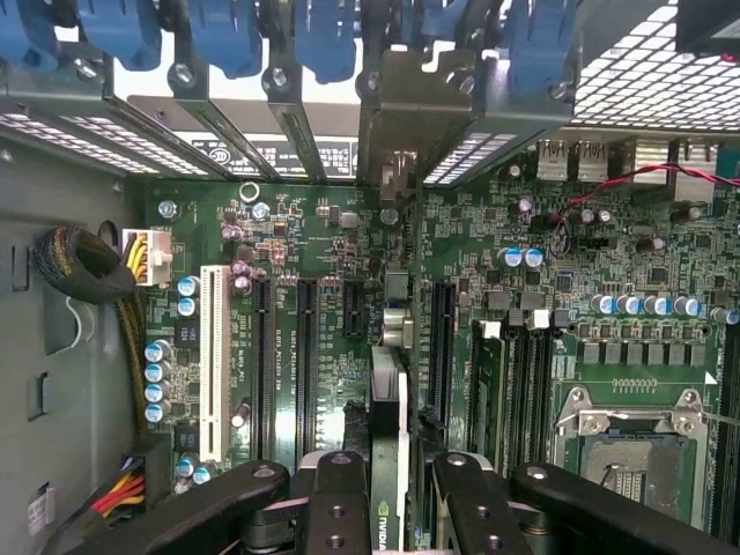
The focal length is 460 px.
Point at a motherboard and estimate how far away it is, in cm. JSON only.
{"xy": [559, 335], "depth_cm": 20.3}
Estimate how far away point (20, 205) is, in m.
0.138
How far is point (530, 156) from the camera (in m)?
0.199
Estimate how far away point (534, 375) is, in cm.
21.3
